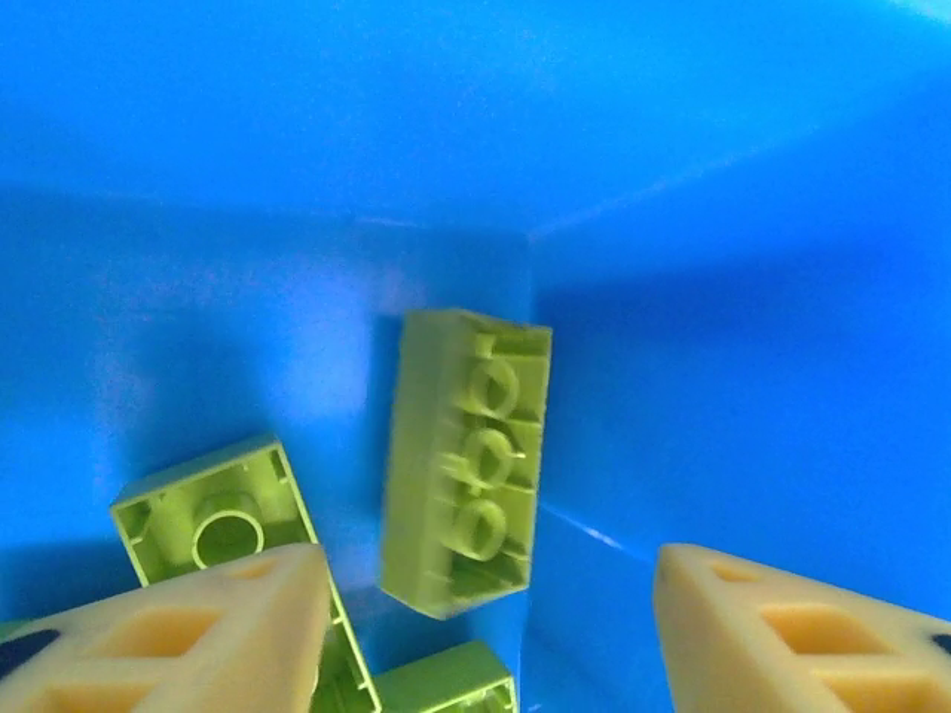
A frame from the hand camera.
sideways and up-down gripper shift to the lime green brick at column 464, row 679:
0.6 centimeters to the left, 6.0 centimeters down
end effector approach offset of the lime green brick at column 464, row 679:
2.4 centimeters
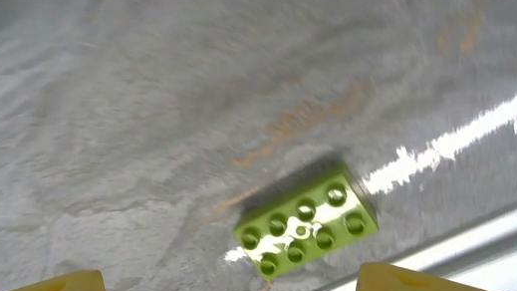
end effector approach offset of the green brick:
7.7 centimeters
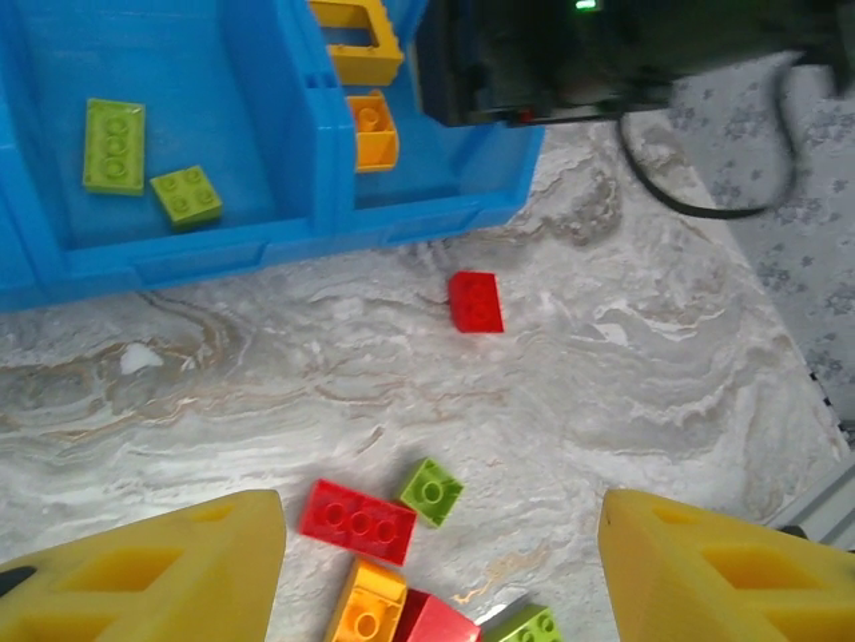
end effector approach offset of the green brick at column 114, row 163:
26.5 centimeters
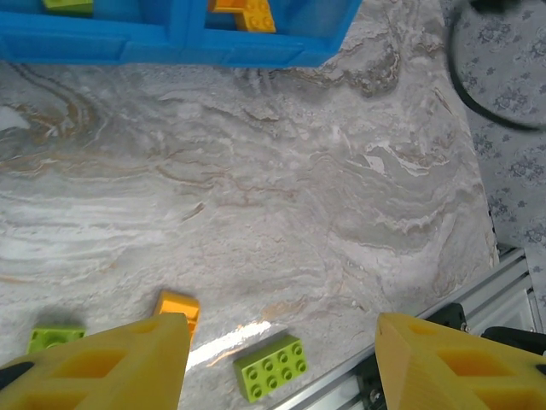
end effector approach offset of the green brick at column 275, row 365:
14.0 centimeters
